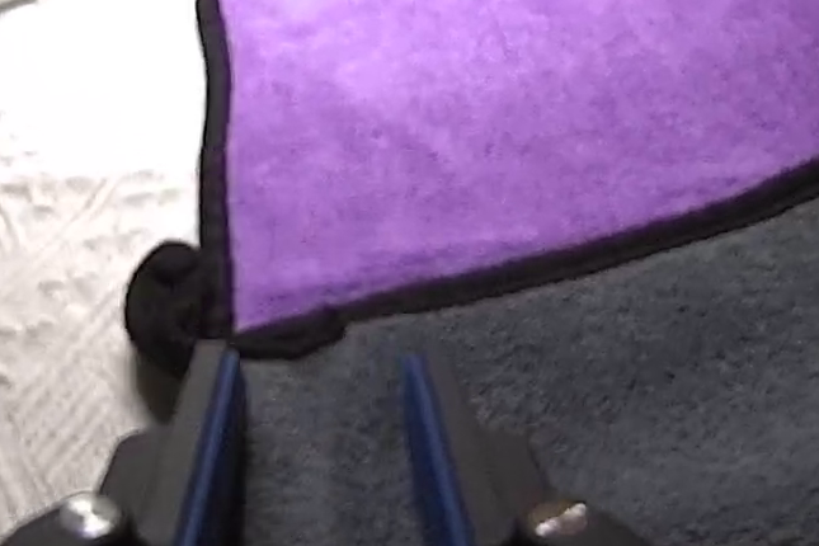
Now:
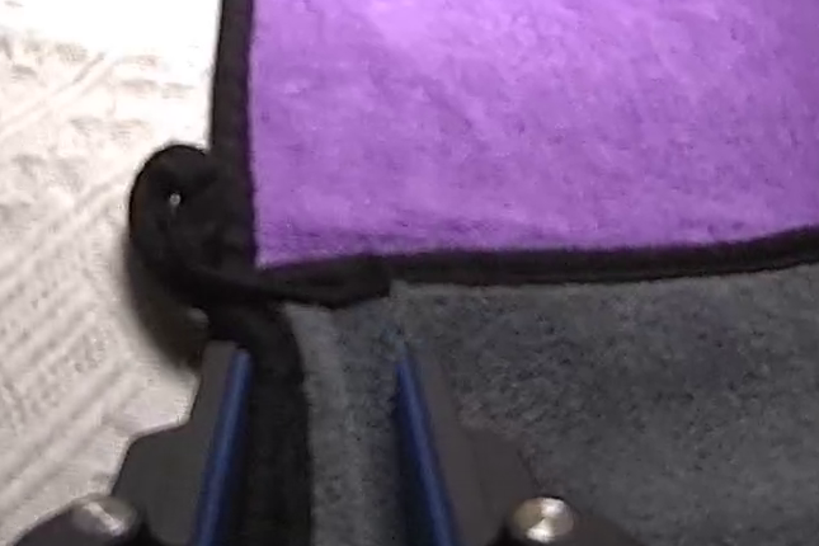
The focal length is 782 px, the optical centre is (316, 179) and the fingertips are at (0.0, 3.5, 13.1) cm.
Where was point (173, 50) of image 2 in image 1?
[166, 160]
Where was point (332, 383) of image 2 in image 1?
[287, 428]
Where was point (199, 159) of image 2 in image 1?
[187, 251]
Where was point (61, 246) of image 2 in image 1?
[79, 353]
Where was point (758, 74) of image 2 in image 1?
[748, 18]
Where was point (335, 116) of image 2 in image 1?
[306, 183]
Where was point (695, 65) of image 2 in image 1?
[675, 31]
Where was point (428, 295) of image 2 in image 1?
[379, 328]
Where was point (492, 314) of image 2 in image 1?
[445, 334]
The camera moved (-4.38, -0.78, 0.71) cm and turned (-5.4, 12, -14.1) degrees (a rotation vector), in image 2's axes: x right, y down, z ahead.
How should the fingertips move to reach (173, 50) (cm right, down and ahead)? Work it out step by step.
Same point in image 1: (166, 160)
Lens distortion: small
Without the rotation = (166, 160) rotated by (5.4, -12, 14.1) degrees = (5, 23)
Disparity in x = 5 - 173 = -168 px
Pixels from centre = 5 - 316 = -311 px
Depth = (focal length · move right - pixels from centre · move ahead) / disparity = (782 · (-4.38) - (-311) · 0.71) / (-168) = (-3425.16 - (-220.81)) / (-168) = -3204.35 / (-168) = 19.1 cm
Right of the camera = (x - centre x) · depth / focal length = (173 - 316) · 19.1 / 782 = -3.5 cm
Down from the camera = (y - centre y) · depth / focal length = (50 - 179) · 19.1 / 782 = -3.2 cm
From the fingertips = (right, down, depth) - fingertips = (-3.5, -3.2, 19.1) - (0.0, 3.5, 13.1) = (-3.5, -6.7, 6.0) cm
Is that point where the fingertips would close? no
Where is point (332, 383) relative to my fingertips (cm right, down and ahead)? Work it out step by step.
Same point in image 1: (287, 428)
Lens distortion: small
Without the rotation = (287, 428) rotated by (5.4, -12, 14.1) degrees = (71, 322)
Disparity in x = 71 - 332 = -261 px
Pixels from centre = 71 - 316 = -245 px
Depth = (focal length · move right - pixels from centre · move ahead) / disparity = (782 · (-4.38) - (-245) · 0.71) / (-261) = (-3425.16 - (-173.95)) / (-261) = -3251.21 / (-261) = 12.5 cm
Right of the camera = (x - centre x) · depth / focal length = (332 - 316) · 12.5 / 782 = 0.3 cm
Down from the camera = (y - centre y) · depth / focal length = (383 - 179) · 12.5 / 782 = 3.3 cm
From the fingertips = (right, down, depth) - fingertips = (0.3, 3.3, 12.5) - (0.0, 3.5, 13.1) = (0.3, -0.2, -0.6) cm
Is that point where the fingertips would close? yes
